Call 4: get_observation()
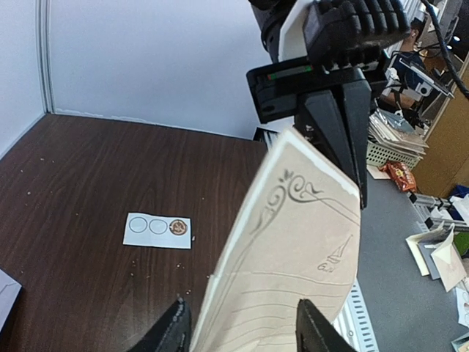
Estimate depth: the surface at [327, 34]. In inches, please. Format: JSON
{"result_in": 3.0}
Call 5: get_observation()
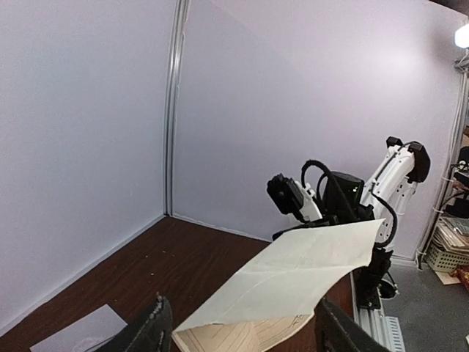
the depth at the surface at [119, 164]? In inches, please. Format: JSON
{"result_in": 27.3}
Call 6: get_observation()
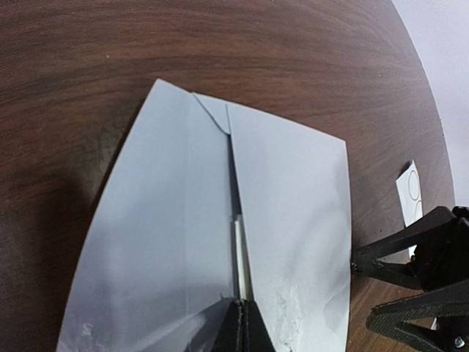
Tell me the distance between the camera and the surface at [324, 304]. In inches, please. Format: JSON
{"result_in": 4.8}
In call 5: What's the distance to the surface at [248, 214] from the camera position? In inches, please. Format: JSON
{"result_in": 35.8}
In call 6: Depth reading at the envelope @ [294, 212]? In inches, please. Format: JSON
{"result_in": 4.6}
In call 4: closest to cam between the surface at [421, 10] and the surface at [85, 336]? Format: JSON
{"result": "surface at [85, 336]"}
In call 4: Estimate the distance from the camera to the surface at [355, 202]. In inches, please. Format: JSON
{"result_in": 5.2}
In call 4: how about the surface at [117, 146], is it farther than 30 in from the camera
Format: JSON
{"result": false}
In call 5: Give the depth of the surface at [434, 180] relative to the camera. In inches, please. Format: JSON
{"result_in": 26.2}
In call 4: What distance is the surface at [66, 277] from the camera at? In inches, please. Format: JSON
{"result_in": 11.5}
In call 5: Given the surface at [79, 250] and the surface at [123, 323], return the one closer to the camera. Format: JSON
{"result": "surface at [123, 323]"}
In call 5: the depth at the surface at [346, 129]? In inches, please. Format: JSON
{"result_in": 28.6}
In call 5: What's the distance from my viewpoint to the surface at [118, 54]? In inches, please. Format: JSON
{"result_in": 23.0}
